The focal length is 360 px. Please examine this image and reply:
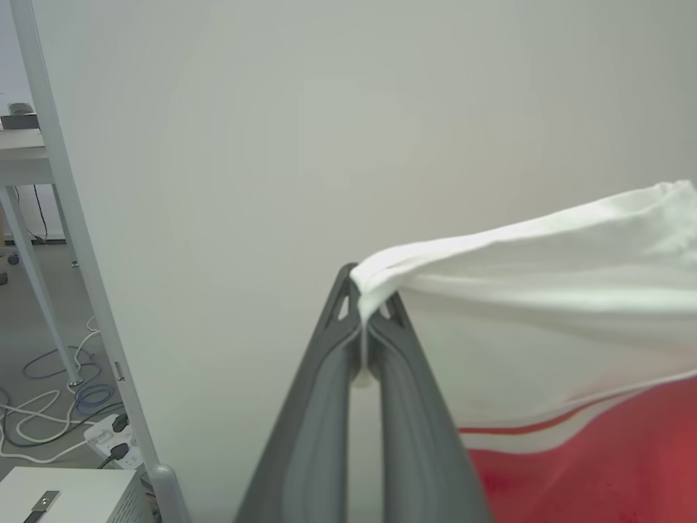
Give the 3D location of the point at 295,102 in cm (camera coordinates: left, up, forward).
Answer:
(4.7, 14.5, 31.2)

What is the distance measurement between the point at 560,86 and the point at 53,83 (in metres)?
0.486

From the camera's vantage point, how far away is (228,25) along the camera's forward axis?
0.976 ft

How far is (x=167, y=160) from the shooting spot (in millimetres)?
333

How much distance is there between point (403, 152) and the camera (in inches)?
13.14

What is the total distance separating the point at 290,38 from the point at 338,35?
0.139 feet

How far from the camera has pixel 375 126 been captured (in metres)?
0.322

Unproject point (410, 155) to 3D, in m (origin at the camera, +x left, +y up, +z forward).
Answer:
(-0.060, 0.103, 0.336)

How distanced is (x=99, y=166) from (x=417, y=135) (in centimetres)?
31.6

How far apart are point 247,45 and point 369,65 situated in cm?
10.9

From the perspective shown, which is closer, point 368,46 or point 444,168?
point 368,46

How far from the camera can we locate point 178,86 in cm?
30.8

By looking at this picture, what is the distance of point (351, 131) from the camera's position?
323mm

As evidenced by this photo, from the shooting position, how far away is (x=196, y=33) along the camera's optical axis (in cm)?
29.8

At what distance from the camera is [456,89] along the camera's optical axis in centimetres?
31.4

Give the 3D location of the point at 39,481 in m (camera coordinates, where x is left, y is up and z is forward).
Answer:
(0.567, -0.406, 0.628)

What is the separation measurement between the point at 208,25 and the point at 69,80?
0.148m

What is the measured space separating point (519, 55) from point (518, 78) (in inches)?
0.77

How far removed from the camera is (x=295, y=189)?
346 millimetres
